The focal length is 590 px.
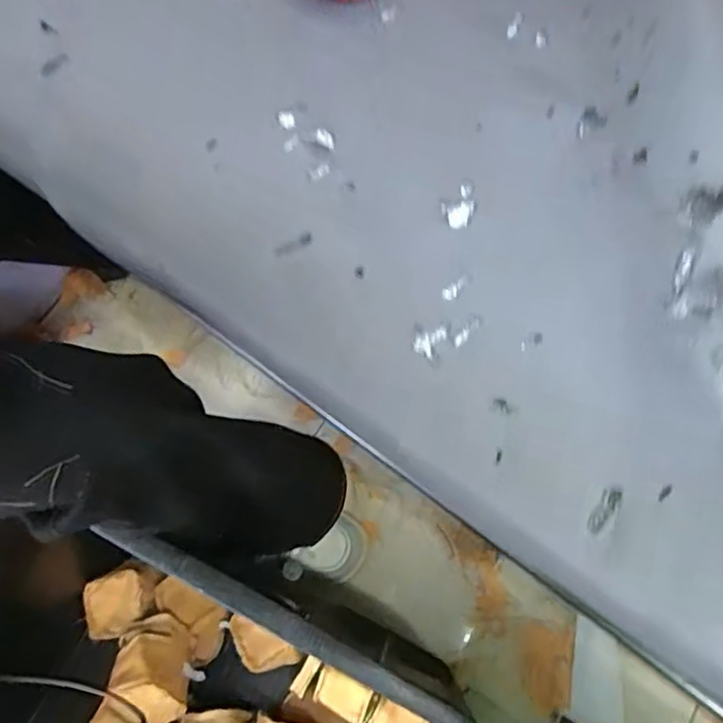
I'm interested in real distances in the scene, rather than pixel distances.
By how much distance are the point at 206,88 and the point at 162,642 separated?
73.2cm

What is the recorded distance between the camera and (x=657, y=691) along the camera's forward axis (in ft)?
2.484

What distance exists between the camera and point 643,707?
760 millimetres

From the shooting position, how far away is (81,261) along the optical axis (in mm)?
742

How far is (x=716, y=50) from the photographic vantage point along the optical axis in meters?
0.119

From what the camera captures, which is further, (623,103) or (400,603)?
(400,603)

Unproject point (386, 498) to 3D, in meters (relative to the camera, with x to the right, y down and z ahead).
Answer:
(0.038, 0.195, 0.859)

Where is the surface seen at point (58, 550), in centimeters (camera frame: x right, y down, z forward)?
(-38.5, 23.9, 79.3)

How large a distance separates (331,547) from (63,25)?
2.350 ft

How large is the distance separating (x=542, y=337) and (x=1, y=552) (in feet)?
2.851

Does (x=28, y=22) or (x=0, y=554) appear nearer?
(x=28, y=22)

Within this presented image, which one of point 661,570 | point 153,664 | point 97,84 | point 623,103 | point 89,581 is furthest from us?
point 89,581

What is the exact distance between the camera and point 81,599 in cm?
78.7

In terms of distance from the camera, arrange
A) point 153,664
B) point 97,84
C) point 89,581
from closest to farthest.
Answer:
point 97,84
point 153,664
point 89,581

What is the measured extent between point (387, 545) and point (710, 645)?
2.589 feet

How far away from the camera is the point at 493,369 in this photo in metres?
0.104

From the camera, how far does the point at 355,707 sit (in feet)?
2.282

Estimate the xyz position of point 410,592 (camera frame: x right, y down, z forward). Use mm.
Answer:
(71, 316, 831)

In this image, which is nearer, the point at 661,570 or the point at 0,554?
the point at 661,570

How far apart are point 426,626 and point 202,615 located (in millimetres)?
293

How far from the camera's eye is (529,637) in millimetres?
785

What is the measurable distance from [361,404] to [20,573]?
0.841 meters

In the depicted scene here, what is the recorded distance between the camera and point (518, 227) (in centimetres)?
11.3
